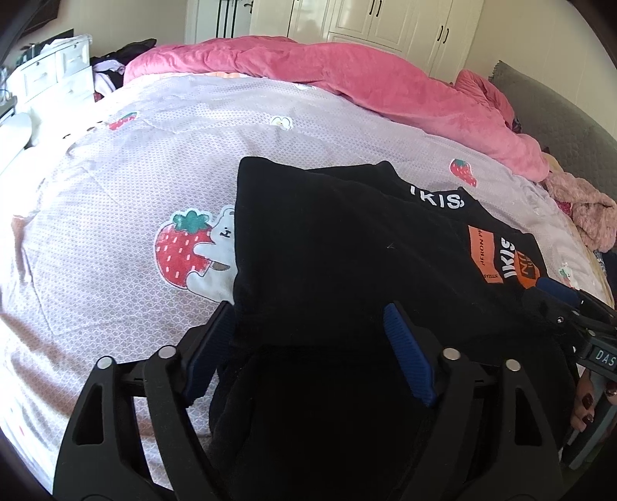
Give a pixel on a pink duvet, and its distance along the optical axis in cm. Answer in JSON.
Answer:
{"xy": [347, 84], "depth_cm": 42.9}

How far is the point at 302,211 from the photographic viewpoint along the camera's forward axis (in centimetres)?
16.8

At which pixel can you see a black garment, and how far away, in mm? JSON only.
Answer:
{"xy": [339, 246], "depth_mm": 154}

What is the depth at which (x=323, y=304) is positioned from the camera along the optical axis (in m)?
0.127

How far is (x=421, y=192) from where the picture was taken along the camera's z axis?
9.91 inches

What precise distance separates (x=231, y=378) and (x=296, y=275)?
0.070m

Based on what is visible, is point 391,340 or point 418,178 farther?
point 418,178

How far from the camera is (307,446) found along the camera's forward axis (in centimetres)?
8.4

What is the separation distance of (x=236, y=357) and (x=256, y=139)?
242mm

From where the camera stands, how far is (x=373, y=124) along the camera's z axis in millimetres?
366

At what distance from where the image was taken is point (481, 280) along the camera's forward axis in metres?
0.180

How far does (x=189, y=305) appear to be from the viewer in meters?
0.132

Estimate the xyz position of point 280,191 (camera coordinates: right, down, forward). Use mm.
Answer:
(-22, -42, 177)

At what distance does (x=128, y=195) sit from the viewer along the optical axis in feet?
0.581

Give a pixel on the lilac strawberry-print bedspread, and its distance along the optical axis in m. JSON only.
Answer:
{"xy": [115, 185], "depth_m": 0.180}

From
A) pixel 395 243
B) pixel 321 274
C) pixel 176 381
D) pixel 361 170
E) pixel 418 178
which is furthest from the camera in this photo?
pixel 418 178

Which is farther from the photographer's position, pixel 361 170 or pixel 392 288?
pixel 361 170

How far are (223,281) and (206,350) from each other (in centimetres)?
7.7

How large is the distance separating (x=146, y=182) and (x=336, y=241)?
0.193 meters

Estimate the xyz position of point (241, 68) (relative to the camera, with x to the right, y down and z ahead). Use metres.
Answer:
(-0.176, -0.466, 0.476)
